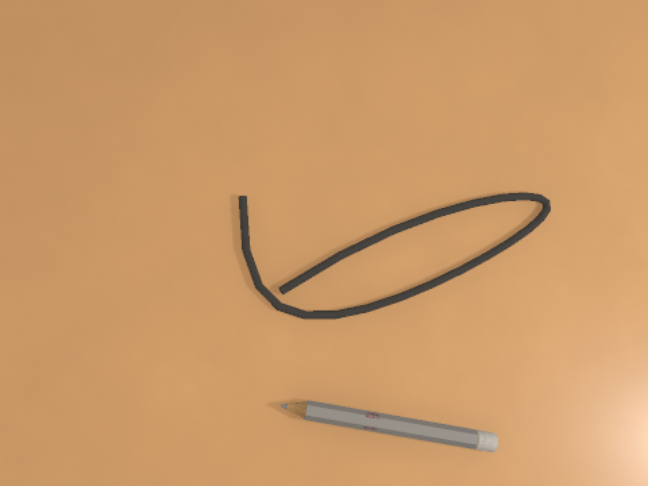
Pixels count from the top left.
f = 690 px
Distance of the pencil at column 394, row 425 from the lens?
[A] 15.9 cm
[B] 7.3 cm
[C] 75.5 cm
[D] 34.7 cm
D
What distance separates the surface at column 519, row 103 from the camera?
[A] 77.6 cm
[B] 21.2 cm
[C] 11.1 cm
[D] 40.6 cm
D
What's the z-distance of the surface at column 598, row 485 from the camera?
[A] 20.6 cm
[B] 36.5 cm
B
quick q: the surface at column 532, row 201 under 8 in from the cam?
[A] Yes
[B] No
B
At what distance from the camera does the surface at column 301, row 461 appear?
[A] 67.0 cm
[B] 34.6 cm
B
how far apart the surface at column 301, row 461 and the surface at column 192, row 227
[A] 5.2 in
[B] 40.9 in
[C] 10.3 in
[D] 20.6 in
A
